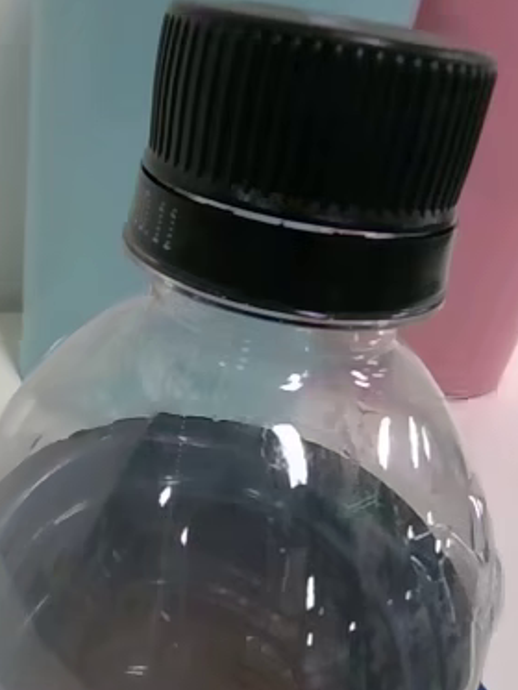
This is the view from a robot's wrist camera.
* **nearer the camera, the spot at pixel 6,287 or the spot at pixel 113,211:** spot at pixel 113,211
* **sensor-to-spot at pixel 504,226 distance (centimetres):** 38.6
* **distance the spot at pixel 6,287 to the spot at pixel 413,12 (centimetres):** 26.0
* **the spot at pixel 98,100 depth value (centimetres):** 27.0
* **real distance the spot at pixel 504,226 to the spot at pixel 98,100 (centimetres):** 21.9
